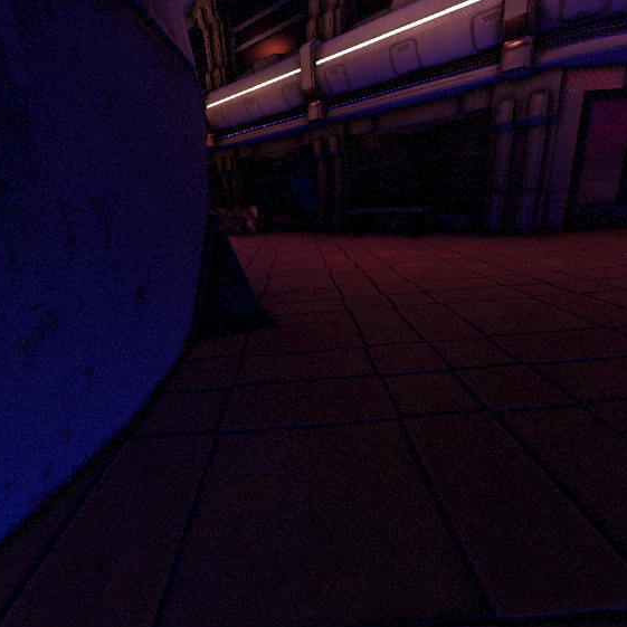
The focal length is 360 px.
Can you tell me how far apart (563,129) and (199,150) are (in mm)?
7907

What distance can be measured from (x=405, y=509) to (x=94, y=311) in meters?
1.29

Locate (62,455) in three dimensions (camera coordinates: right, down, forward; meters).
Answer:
(-0.93, 0.52, 1.29)

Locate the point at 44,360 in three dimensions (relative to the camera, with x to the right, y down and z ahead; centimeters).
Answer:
(-83, 15, 109)

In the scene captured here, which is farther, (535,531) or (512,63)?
(512,63)

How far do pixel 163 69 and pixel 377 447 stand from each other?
1.85 metres

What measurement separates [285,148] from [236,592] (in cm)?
1263

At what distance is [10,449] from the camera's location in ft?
3.45

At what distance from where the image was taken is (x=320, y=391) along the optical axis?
2010 millimetres

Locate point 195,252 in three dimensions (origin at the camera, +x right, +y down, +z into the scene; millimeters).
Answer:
(-711, -365, 2142)

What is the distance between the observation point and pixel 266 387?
210 centimetres

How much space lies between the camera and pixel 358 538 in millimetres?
1130

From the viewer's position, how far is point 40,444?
1164mm

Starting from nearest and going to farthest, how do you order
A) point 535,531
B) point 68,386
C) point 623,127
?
point 535,531 < point 68,386 < point 623,127

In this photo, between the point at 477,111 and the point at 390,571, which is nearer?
the point at 390,571

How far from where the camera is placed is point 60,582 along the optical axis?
3.42ft

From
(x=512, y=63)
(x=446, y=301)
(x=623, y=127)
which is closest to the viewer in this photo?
(x=446, y=301)

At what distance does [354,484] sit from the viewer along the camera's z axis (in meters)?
1.34

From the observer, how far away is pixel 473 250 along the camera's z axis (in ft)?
20.0

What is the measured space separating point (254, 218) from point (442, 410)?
11.1 meters

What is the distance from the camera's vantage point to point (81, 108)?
1.07 m

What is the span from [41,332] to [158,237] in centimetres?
63
